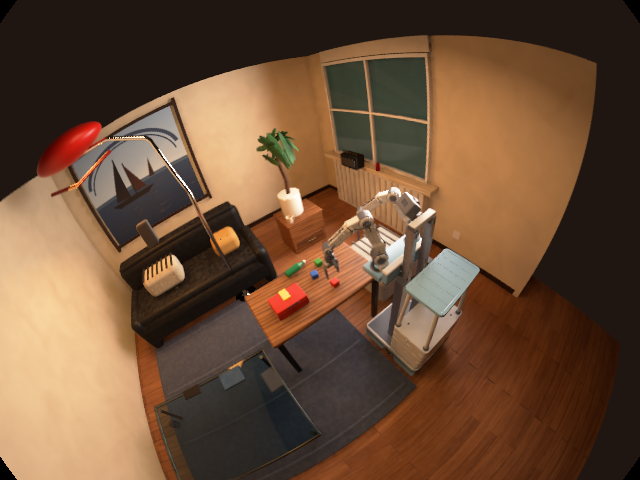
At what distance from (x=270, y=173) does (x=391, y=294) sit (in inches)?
110.71

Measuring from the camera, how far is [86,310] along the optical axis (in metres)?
1.718

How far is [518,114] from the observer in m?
1.306

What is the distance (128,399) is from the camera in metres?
1.574

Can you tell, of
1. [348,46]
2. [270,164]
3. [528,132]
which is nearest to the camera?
[528,132]

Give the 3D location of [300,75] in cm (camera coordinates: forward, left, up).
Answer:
(325.6, 33.0, 278.6)

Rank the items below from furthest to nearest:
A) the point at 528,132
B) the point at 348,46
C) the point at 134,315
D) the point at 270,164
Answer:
the point at 270,164
the point at 348,46
the point at 134,315
the point at 528,132

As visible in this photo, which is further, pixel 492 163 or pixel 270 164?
pixel 270 164

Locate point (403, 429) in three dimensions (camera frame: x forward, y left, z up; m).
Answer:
(1.472, -0.731, -1.660)

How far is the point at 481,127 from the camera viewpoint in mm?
1708

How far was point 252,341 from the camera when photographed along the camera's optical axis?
240.5 cm

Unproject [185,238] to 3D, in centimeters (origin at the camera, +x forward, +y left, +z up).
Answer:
(271.9, 177.1, 2.0)

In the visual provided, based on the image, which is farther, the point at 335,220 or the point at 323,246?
the point at 335,220

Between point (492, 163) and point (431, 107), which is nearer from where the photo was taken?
point (492, 163)

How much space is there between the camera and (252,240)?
287.0 centimetres

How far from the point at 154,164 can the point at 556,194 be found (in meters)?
4.766

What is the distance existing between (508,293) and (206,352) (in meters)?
3.795

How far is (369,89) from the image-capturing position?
8.360 ft

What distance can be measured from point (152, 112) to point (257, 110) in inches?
64.29

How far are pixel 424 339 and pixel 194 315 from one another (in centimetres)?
255.1

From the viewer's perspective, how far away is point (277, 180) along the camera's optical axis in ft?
13.297

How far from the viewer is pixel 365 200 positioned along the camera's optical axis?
12.266 ft

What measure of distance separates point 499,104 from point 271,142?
2.421 metres
